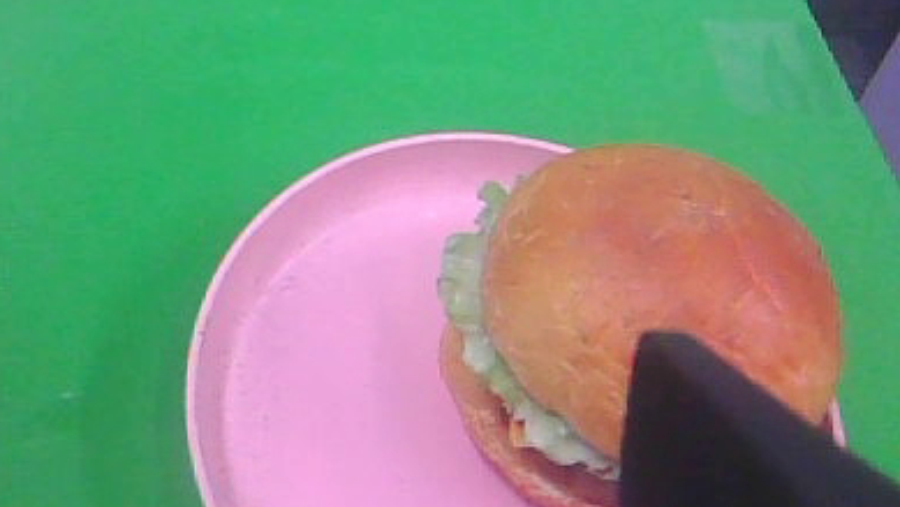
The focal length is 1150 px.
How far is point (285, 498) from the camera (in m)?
0.35
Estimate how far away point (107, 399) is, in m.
0.38
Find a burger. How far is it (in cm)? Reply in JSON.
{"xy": [618, 241], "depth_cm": 31.4}
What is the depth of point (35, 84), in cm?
46.7
